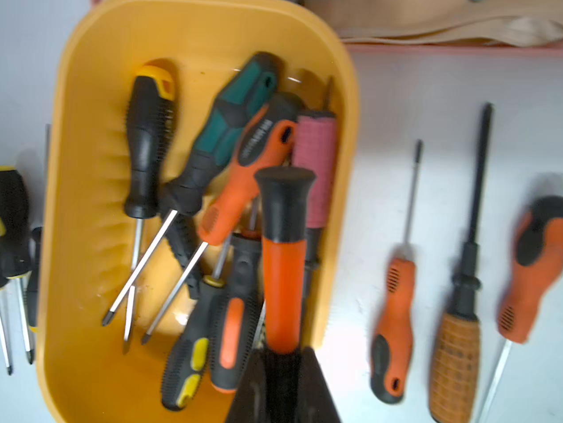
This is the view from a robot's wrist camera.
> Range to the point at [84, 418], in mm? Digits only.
185
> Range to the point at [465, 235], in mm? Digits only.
197
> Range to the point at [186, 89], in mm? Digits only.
210
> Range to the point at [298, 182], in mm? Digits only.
69
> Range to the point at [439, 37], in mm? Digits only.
176
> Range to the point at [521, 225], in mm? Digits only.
184
